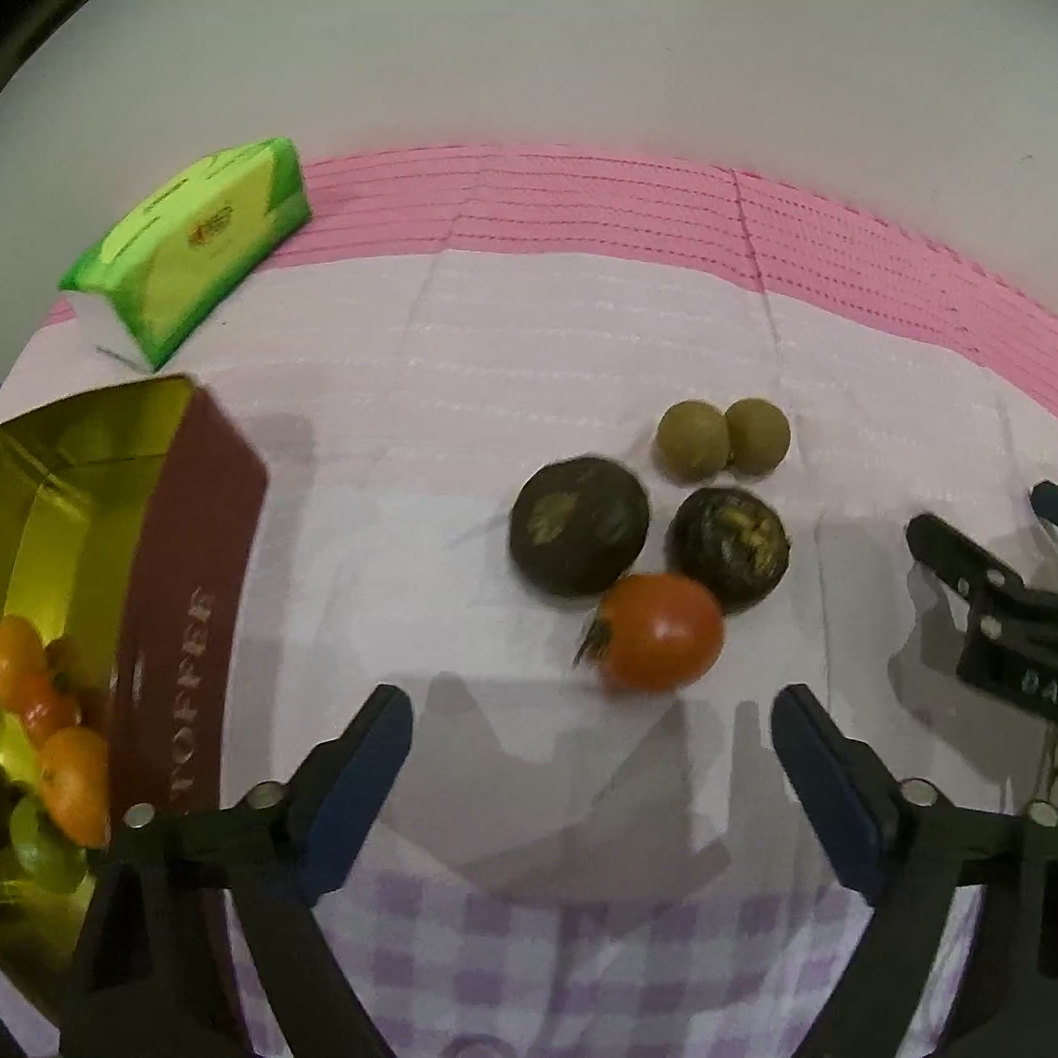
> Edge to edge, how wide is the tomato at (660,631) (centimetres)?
Roughly 3.3 centimetres.
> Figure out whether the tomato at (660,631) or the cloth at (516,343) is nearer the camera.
I'd say the tomato.
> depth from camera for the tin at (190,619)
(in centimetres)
Approximately 10.8 centimetres.
